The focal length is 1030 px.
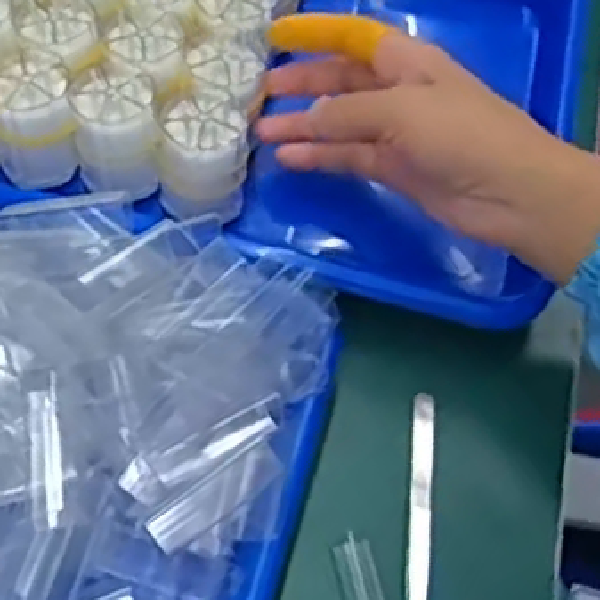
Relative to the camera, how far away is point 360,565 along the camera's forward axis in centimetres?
42.5

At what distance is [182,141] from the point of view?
0.455 metres

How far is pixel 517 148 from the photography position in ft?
1.367

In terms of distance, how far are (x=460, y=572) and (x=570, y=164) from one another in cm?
17.1

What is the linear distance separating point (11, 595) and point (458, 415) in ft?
0.668

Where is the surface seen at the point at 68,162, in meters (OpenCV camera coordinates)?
(-0.116, -0.069, 0.506)

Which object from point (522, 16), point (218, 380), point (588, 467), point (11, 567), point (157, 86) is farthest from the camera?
point (588, 467)

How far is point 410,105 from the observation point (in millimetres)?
432

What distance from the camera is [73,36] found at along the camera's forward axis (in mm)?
492

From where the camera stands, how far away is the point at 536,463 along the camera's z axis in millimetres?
453

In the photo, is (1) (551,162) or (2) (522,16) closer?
(1) (551,162)

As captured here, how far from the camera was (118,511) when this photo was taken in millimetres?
405

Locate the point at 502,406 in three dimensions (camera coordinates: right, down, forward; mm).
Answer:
(90, 47, 467)

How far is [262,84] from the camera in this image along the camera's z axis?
49.9 centimetres

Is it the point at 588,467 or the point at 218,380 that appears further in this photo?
the point at 588,467

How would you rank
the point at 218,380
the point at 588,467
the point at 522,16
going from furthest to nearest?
1. the point at 588,467
2. the point at 522,16
3. the point at 218,380

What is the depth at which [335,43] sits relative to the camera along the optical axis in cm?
48.1

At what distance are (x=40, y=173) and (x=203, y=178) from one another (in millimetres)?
93

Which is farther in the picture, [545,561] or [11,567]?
[545,561]

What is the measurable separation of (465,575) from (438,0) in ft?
1.144

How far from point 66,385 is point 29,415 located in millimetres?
21

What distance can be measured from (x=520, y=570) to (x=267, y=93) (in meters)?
0.248

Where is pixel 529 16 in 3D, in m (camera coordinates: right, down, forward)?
(0.133, -0.165, 0.602)
